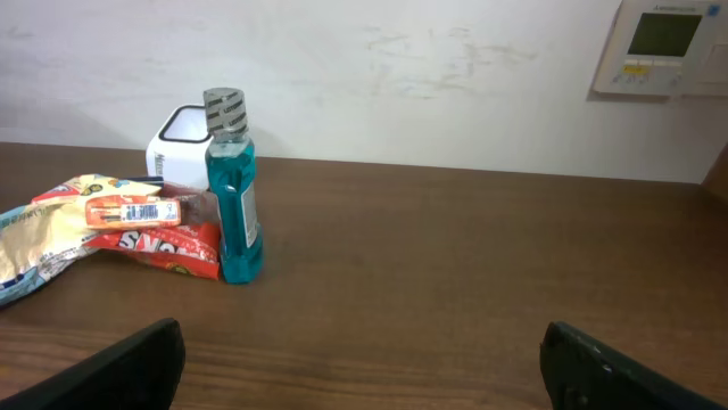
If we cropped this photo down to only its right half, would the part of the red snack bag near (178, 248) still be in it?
No
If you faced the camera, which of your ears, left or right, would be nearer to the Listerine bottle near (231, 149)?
Right
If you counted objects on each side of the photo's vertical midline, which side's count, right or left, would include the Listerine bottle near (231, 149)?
Left
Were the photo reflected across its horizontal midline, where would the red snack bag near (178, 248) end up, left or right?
Left
